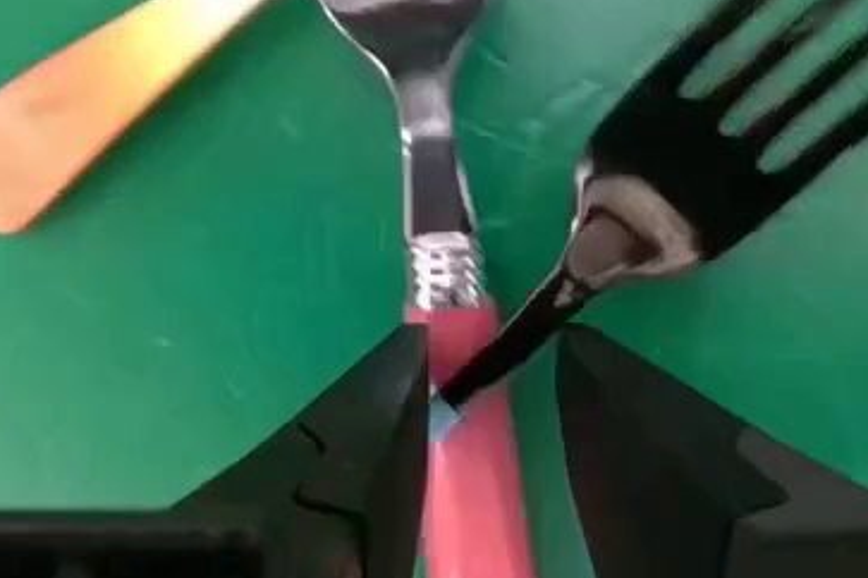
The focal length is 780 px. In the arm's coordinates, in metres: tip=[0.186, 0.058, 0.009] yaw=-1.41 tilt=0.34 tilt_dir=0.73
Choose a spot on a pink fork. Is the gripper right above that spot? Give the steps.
Pink fork: pixel (448, 342)
Where the gripper would land: (497, 352)
Error right in the image: about -0.007 m
Error up in the image: about 0.001 m
Image right, in the arm's axes = (cos(yaw), sin(yaw)) = (cos(-1.41), sin(-1.41)) = (0.160, -0.987)
Image up, in the arm's axes = (-sin(yaw), cos(yaw)) = (0.987, 0.160)
Move = error right * image right + error up * image up = -0.007 * (0.160, -0.987) + 0.001 * (0.987, 0.160) = (0.000, 0.007) m
New position = tip + move = (0.186, 0.058) + (0.000, 0.007) = (0.186, 0.065) m
Distance to move = sqrt(0.000^2 + 0.007^2) = 0.007 m
Lined up (within 0.02 m)? 0.007 < 0.02, so yes
